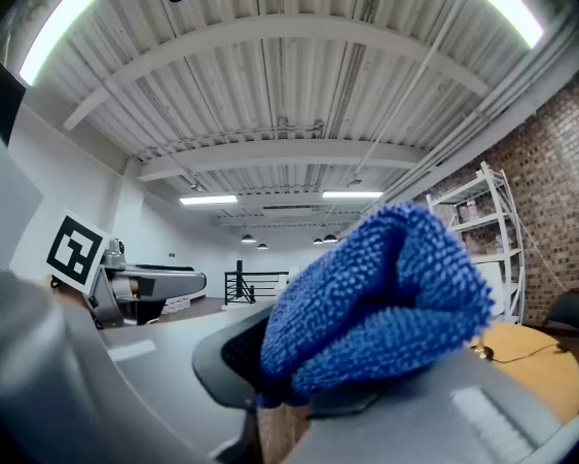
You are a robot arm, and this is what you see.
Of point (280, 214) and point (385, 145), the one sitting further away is point (280, 214).
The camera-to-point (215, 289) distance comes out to 416 cm.
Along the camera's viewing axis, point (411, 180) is 228 cm out.
